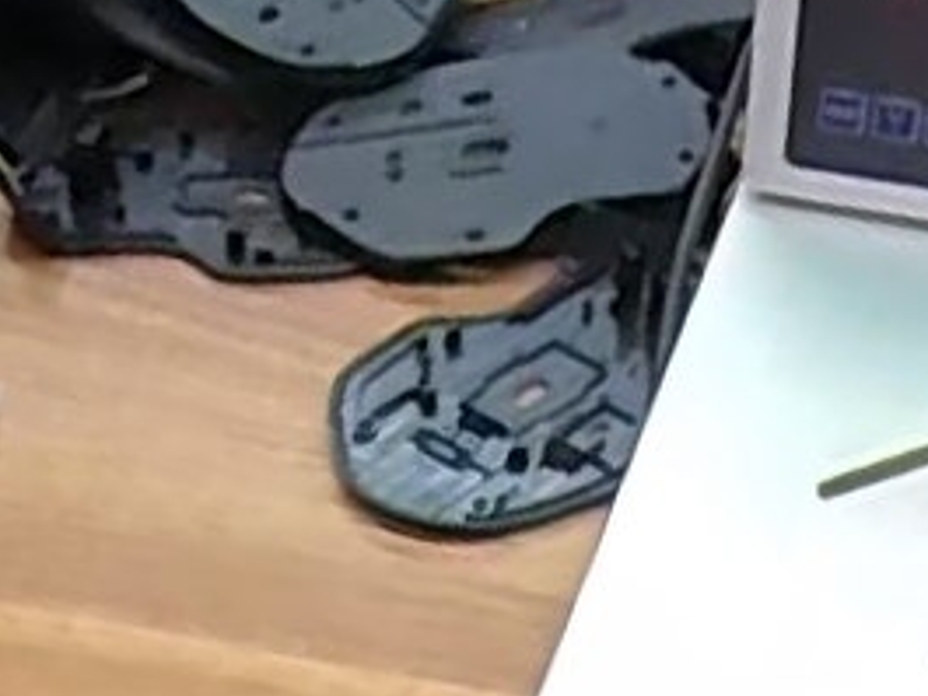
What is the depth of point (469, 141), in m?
0.541
